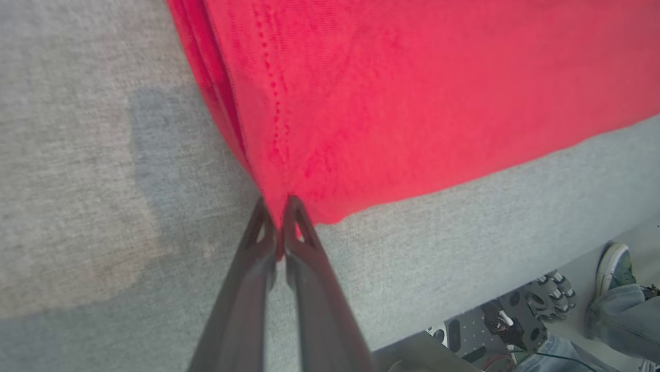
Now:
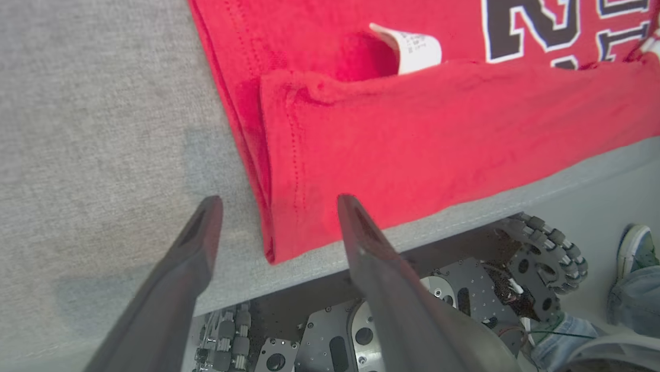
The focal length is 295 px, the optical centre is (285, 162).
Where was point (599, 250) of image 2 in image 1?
[578, 271]
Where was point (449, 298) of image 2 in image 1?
[440, 331]
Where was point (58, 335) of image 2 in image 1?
out of view
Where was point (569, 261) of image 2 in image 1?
[559, 294]
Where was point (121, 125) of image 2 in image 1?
[76, 260]
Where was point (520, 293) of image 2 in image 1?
[510, 325]
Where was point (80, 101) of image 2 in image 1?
[18, 234]
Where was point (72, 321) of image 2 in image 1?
out of view
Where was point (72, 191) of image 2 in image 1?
[14, 341]
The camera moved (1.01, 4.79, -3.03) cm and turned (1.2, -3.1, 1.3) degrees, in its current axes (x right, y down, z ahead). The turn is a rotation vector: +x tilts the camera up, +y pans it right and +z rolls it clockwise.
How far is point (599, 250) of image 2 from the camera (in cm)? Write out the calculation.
Match in image 1: (578, 271)
Lens distortion: too large to triangulate
Estimated depth ≈ 65.6 cm
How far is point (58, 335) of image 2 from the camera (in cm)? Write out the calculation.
Match in image 1: out of view, so can't triangulate
Estimated depth ≈ 14.1 cm
